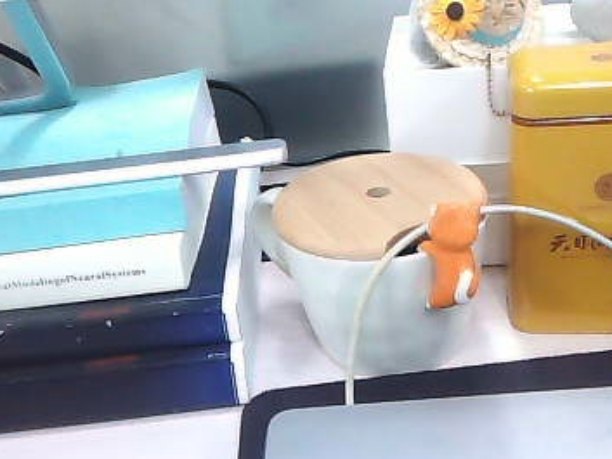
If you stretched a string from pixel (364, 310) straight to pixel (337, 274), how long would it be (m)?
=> It's about 0.022 meters.
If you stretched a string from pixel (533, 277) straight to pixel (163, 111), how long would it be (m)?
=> It's about 0.229 meters.
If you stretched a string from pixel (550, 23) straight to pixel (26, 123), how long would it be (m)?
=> It's about 0.309 meters.
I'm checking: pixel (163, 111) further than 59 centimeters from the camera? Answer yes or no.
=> No.
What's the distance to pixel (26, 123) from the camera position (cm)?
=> Depth: 46.7 centimeters.
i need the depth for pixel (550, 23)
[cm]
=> Roughly 44.8 centimeters from the viewpoint.
